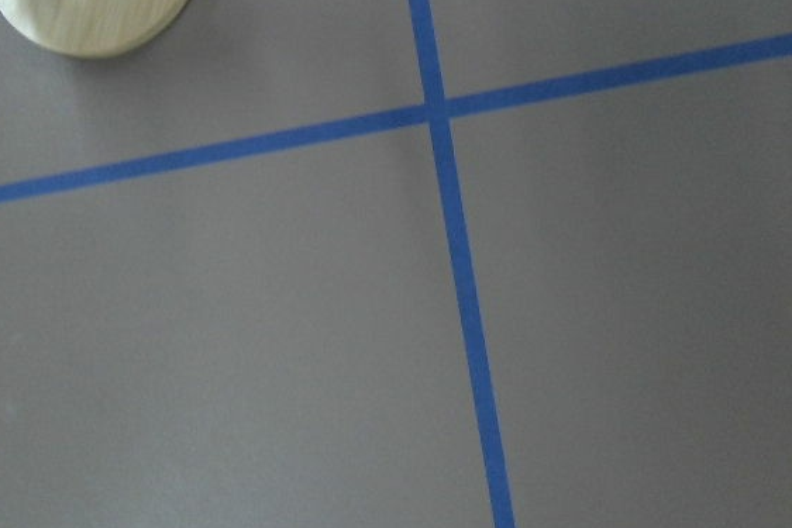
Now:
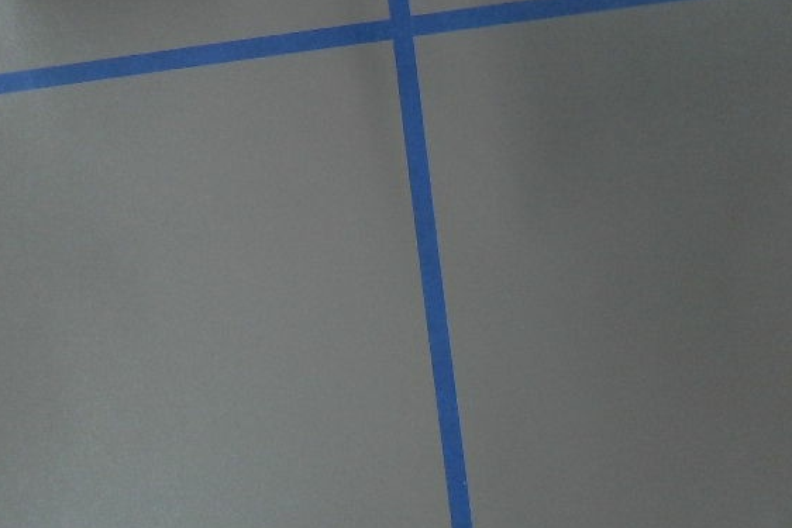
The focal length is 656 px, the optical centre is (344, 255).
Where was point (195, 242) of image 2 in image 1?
[249, 322]
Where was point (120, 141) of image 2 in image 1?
[178, 230]
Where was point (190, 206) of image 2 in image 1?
[244, 288]
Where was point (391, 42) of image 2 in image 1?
[427, 125]
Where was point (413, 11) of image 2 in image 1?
[447, 95]
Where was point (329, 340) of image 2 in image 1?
[378, 412]
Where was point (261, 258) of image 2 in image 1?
[311, 335]
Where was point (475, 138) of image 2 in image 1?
[513, 215]
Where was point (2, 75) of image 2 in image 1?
[71, 173]
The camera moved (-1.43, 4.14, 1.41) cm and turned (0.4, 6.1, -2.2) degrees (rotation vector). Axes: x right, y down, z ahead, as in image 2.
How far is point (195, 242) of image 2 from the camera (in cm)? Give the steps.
Same point in image 1: (249, 322)
Lens distortion: small
Corrected for the turn = (249, 322) rotated by (-0.4, -6.1, 2.2) degrees = (174, 323)
Shift in y = 323 - 242 = 81 px
Pixels from centre = 323 - 255 = 68 px
Depth = (focal length * move down - pixels from centre * move ahead) / shift = (656 * 4.14 - 68 * 1.41) / 81 = (2715.84 - 95.88) / 81 = 2619.96 / 81 = 32.3 cm
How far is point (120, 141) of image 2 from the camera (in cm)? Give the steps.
Same point in image 1: (178, 230)
Lens distortion: small
Corrected for the turn = (178, 230) rotated by (-0.4, -6.1, 2.2) degrees = (102, 226)
Shift in y = 226 - 141 = 85 px
Pixels from centre = 226 - 255 = -29 px
Depth = (focal length * move down - pixels from centre * move ahead) / shift = (656 * 4.14 - (-29) * 1.41) / 85 = (2715.84 - (-40.89)) / 85 = 2756.73 / 85 = 32.4 cm
